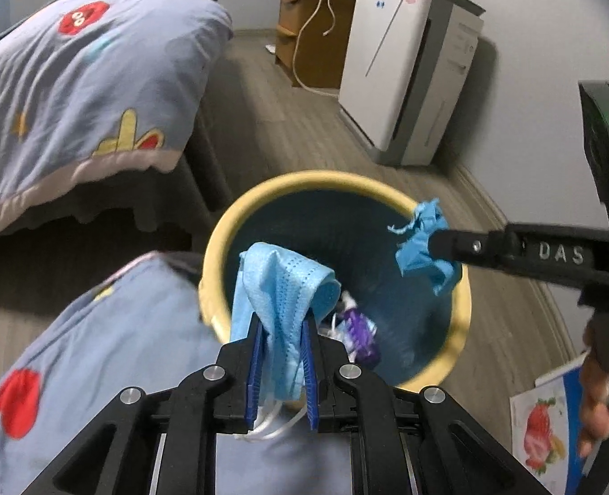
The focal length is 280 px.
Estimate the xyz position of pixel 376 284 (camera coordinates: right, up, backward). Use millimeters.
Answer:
(109, -55, -405)

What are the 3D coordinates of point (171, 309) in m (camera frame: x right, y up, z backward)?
(-0.117, -0.055, -0.220)

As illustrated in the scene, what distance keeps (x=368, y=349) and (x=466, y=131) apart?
76.9 centimetres

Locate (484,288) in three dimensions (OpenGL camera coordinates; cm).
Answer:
(45.5, -10.1, -58.5)

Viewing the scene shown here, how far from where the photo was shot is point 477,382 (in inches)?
17.27

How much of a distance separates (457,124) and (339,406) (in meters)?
0.97

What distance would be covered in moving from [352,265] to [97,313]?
34.0 cm

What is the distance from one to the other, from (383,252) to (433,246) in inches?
8.21

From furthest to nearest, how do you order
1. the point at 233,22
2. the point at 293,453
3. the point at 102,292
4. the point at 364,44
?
the point at 233,22 → the point at 364,44 → the point at 102,292 → the point at 293,453

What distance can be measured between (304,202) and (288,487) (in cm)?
29.1

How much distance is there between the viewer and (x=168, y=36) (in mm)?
186

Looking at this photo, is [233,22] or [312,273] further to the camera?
[233,22]

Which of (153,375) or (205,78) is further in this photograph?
(205,78)

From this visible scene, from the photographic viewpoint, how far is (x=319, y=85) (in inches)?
45.81

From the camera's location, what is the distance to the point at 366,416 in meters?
0.06

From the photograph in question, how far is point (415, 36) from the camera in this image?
0.49 metres

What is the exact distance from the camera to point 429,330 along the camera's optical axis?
27.2 cm

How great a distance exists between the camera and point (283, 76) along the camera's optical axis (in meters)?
1.25

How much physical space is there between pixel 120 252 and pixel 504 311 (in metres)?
0.92

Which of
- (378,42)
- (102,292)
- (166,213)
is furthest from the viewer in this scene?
(378,42)

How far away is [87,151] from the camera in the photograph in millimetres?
197

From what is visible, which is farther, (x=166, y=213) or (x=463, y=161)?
(x=463, y=161)

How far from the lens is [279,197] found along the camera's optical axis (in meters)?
0.30
